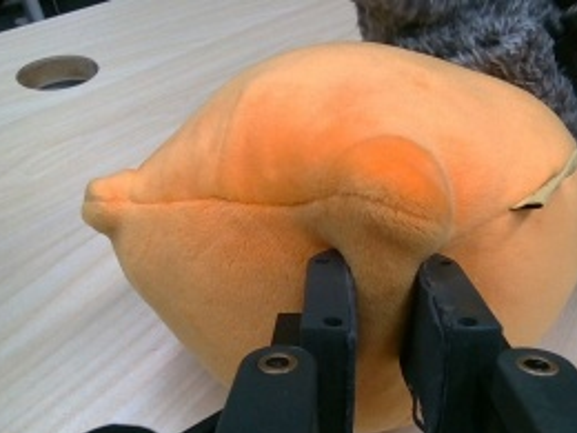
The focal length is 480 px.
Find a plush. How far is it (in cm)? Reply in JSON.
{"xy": [365, 149], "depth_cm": 8.8}
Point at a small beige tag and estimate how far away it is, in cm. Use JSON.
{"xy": [538, 198], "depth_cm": 10.1}
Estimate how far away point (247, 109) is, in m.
0.096
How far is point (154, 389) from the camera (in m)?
0.167
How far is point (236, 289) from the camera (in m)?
0.102
